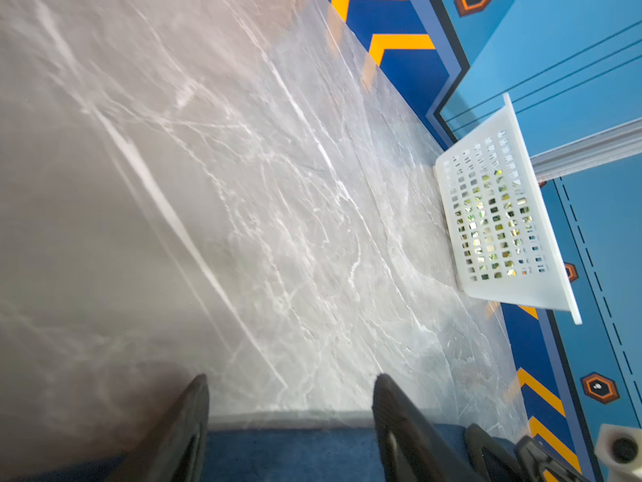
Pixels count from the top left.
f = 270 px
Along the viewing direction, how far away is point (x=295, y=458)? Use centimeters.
The camera is 12.2 centimeters from point (x=295, y=458).
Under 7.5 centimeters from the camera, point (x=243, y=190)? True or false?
false
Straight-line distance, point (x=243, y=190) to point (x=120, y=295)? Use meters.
Approximately 0.071 meters.
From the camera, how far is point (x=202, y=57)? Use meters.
Around 0.132 meters.
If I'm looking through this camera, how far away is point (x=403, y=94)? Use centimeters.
Depth: 44.7 centimeters.
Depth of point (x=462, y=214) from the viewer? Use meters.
Around 0.387 meters.
